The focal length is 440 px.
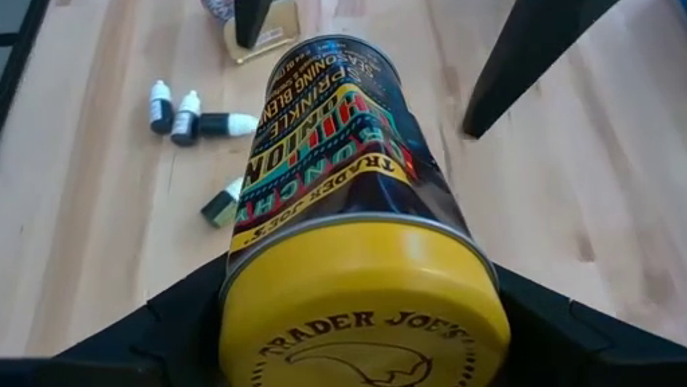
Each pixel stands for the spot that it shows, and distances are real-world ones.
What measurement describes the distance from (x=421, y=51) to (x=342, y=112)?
31.3cm

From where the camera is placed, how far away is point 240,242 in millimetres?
79

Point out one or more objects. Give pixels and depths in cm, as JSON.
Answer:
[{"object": "seasoning can", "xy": [348, 226], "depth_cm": 6.7}]

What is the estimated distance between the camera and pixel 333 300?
62 millimetres

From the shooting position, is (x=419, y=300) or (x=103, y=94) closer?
(x=419, y=300)

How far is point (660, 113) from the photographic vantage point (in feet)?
1.161

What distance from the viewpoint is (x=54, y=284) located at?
287 millimetres

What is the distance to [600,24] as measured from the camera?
1.302ft

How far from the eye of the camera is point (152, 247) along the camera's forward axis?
0.301 meters

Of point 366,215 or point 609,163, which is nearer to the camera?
point 366,215

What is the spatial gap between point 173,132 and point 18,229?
0.135m

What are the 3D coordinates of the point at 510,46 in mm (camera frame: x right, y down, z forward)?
(47, -41, 127)

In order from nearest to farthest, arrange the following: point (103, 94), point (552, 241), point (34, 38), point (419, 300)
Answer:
1. point (419, 300)
2. point (552, 241)
3. point (103, 94)
4. point (34, 38)

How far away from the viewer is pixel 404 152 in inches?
3.43

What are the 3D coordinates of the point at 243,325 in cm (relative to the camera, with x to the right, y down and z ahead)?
(-1.5, 2.0, 6.5)

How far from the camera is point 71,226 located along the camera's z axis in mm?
307

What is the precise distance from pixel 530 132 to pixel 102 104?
13.78 inches

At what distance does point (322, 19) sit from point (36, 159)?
0.890 ft
